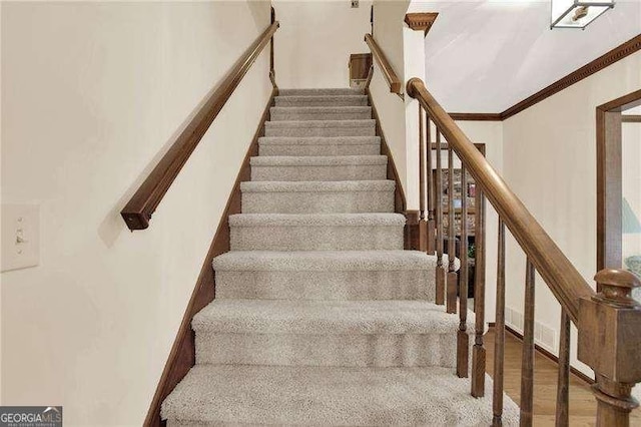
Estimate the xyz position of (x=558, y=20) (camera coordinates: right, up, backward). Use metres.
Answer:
(1.26, 1.02, -1.77)

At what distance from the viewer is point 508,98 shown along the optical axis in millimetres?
3705

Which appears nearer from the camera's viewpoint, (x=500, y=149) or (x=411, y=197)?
(x=411, y=197)

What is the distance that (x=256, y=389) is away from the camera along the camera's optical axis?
1.15 m

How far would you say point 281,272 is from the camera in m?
1.59

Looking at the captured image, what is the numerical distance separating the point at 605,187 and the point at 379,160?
1968mm

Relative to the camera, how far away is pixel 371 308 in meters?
1.45

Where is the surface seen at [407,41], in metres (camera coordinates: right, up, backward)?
(0.49, 0.96, -1.88)

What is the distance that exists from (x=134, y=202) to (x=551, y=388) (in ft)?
11.3

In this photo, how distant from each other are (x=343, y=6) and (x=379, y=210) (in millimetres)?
3822

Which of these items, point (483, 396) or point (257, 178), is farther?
point (257, 178)

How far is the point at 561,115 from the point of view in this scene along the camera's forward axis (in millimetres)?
3275

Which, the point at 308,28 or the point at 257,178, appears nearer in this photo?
the point at 257,178

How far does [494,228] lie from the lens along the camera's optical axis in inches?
163

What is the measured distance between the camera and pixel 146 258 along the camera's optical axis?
1075mm

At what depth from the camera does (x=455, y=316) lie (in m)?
1.33

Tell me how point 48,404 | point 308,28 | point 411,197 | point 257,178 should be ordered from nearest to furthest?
1. point 48,404
2. point 411,197
3. point 257,178
4. point 308,28

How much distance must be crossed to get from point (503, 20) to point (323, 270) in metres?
2.06

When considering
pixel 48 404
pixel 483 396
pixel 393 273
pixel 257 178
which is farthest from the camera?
pixel 257 178

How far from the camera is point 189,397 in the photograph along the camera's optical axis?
1105mm

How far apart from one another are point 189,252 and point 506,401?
4.21ft

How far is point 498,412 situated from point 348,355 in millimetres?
537

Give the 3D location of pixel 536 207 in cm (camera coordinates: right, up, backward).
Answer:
(236, 6, -366)
